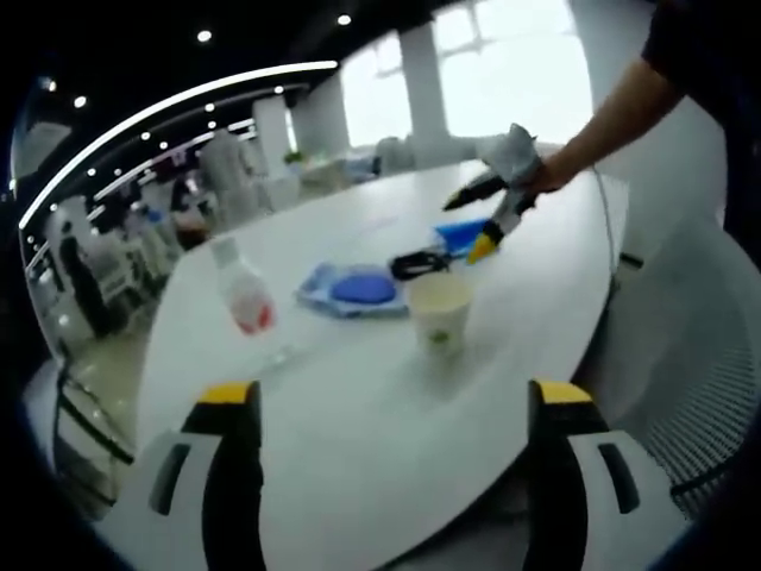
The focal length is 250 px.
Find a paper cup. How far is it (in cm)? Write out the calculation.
Pixel: (440, 297)
Endpoints: (439, 273), (439, 355)
Size in the image = 355 - 273 = 82 px
Actual size ≈ 9.5 cm
Depth = focal length · actual size / size in the image = 250 · 9.5 / 82 = 29.0 cm
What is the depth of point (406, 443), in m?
0.200
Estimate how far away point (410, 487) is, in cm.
16.1
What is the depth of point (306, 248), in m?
0.619
